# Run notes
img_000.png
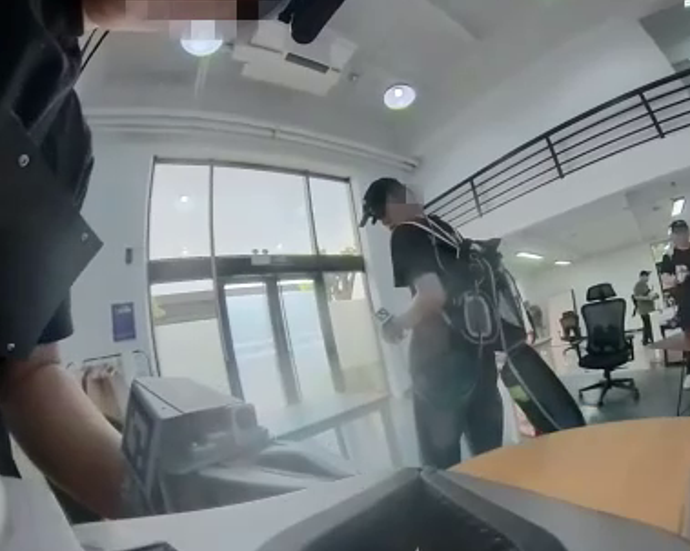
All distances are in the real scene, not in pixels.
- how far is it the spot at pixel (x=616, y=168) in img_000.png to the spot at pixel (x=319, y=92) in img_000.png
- roughly 456 cm
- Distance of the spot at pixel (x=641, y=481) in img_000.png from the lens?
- roughly 22 cm
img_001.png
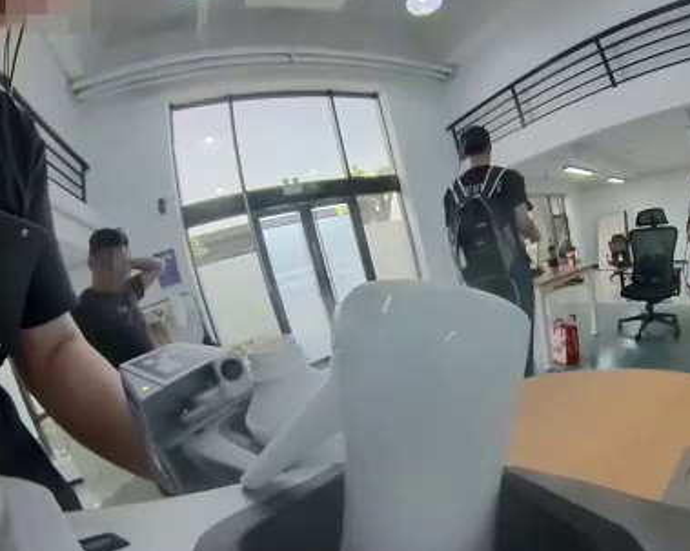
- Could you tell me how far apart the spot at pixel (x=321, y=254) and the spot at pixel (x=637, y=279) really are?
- roughly 436 cm
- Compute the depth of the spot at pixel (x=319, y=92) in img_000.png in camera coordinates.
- roughly 436 cm
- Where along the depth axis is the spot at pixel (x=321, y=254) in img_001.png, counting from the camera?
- roughly 463 cm
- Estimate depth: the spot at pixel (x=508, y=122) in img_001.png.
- roughly 389 cm
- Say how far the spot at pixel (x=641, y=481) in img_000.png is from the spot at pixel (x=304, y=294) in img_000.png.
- roughly 475 cm
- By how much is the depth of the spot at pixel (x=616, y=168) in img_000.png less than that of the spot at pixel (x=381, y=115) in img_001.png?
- 264 cm
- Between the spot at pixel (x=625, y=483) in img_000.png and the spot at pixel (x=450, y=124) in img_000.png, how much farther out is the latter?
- roughly 489 cm
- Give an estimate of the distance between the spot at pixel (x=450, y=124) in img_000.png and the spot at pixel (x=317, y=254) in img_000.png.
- roughly 370 cm
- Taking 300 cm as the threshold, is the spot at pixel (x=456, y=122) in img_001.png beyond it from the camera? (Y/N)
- Y
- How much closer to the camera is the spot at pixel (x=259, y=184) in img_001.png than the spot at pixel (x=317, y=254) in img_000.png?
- 77 cm
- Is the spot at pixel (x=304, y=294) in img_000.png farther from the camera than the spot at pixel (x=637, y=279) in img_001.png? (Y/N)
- Y
